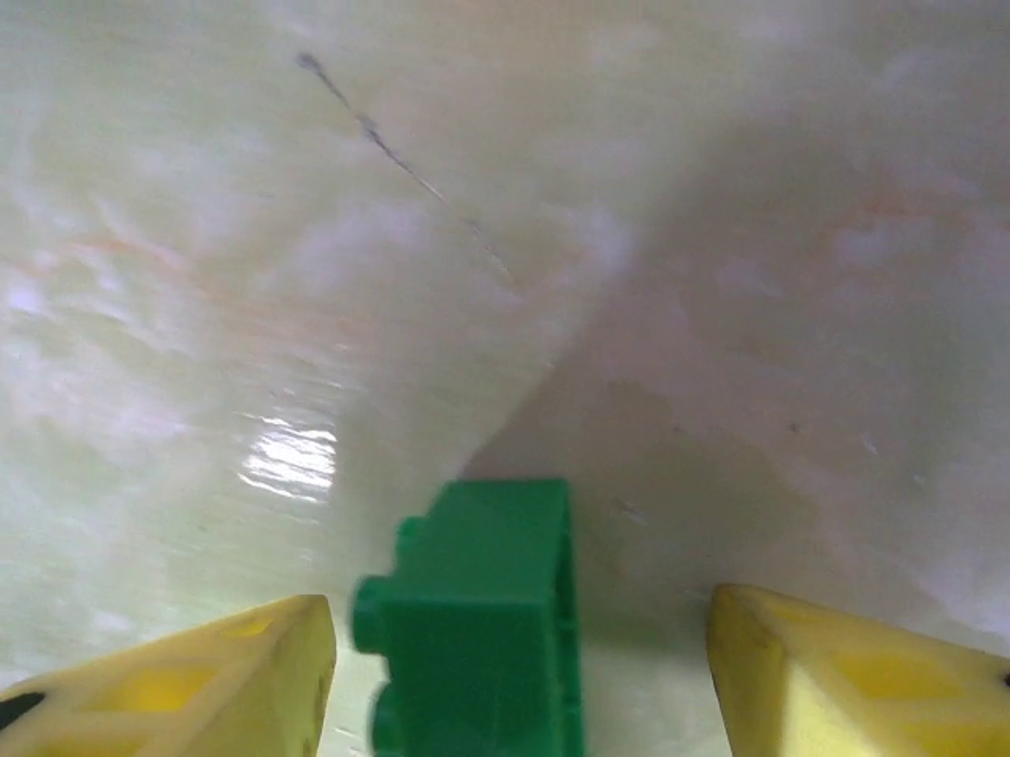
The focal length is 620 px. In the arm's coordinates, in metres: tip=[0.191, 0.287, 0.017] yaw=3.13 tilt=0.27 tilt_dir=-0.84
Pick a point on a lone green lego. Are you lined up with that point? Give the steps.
Lone green lego: at (475, 617)
Where the gripper would land: (520, 620)
Offset right in the image ≈ 0.000 m
Offset up in the image ≈ 0.018 m
Image right, in the arm's axes = (cos(yaw), sin(yaw)) = (cos(3.13), sin(3.13)) = (-1.000, 0.012)
Image up, in the arm's axes = (-sin(yaw), cos(yaw)) = (-0.012, -1.000)
Move = offset right × image right + offset up × image up = 0.000 × (-1.000, 0.012) + 0.018 × (-0.012, -1.000) = (0.000, -0.018) m
Goal = tip + move = (0.191, 0.287) + (0.000, -0.018) = (0.191, 0.269) m
Distance to move = √(0.000² + (-0.018)²) = 0.018 m
Lined up (within 0.02 m)? 0.018 < 0.02, so yes
